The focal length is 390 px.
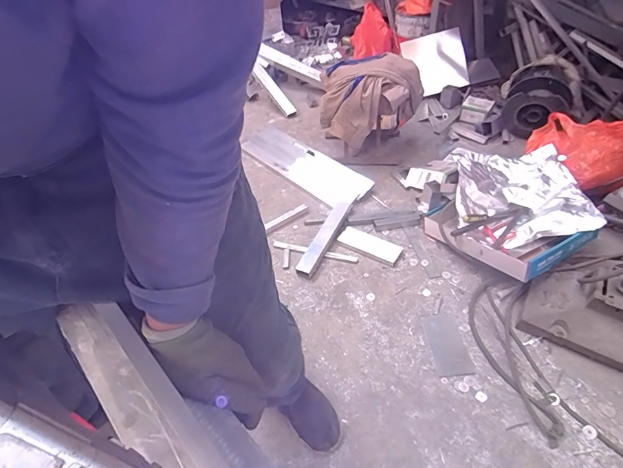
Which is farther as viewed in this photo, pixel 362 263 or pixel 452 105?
pixel 452 105

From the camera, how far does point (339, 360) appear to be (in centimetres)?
102.6

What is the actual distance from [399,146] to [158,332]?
4.991 feet

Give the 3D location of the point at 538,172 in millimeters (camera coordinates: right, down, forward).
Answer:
(795, -215, 1343)

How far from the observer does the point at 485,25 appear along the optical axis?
6.488ft

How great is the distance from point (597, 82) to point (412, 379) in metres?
1.52

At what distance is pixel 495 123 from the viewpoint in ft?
5.69

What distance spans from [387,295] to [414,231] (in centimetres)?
29.5

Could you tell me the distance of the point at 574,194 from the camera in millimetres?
1213

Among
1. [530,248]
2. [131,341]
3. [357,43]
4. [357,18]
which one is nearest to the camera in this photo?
[131,341]

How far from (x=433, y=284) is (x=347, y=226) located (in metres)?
0.36

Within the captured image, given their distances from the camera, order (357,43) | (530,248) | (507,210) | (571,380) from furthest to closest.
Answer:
(357,43)
(507,210)
(530,248)
(571,380)

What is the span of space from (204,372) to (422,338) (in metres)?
0.79

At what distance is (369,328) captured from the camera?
3.581ft

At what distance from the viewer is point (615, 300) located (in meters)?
0.95

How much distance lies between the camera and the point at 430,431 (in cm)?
89.1

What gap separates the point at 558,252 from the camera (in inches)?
42.46

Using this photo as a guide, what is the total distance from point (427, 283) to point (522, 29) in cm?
135.9

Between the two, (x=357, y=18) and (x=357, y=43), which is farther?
(x=357, y=18)

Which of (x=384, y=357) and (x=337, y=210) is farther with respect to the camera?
(x=337, y=210)

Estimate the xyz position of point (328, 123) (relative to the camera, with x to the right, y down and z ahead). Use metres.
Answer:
(0.065, -0.423, 1.489)

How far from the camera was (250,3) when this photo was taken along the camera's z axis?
8.51 inches

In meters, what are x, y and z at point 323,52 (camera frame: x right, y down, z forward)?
(0.073, -1.088, 2.343)
